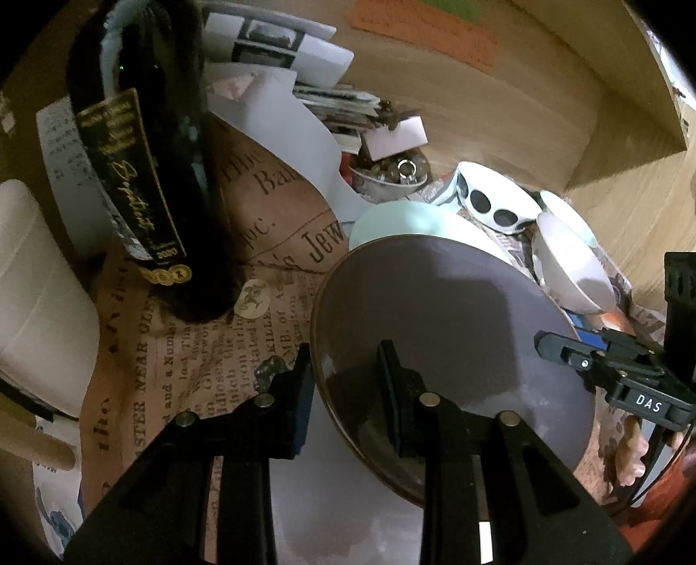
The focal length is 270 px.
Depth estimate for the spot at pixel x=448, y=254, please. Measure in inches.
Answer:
7.6 in
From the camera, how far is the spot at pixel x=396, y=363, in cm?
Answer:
9.9 cm
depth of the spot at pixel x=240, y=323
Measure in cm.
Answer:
17.2 cm
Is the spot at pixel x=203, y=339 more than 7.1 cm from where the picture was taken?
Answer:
yes
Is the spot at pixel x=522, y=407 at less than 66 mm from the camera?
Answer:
no
